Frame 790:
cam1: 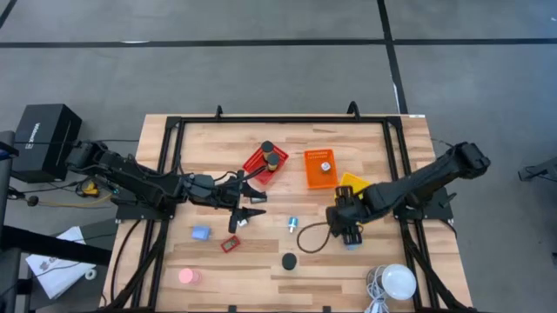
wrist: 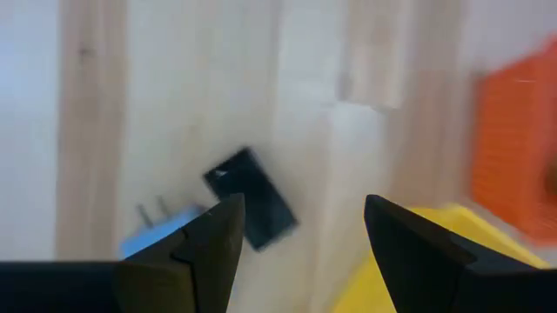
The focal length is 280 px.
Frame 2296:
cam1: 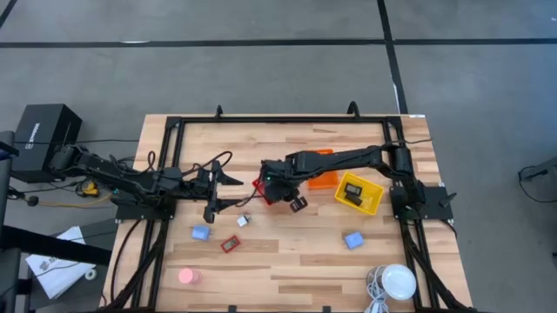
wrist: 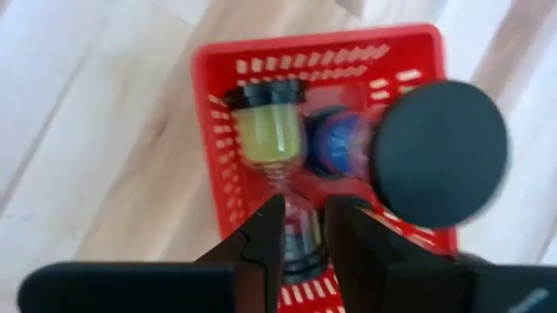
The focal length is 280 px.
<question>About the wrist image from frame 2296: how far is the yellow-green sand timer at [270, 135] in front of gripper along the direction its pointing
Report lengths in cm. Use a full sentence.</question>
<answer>Ignoring sideways offset, the yellow-green sand timer at [270, 135] is ahead of the fingertips along the gripper's axis by 2.9 cm.</answer>
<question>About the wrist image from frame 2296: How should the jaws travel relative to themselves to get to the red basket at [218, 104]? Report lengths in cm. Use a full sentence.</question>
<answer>The move that takes the tool tip to the red basket at [218, 104], in its own frame, is 3.9 cm to the left, 3.2 cm up and 3.7 cm forward.</answer>
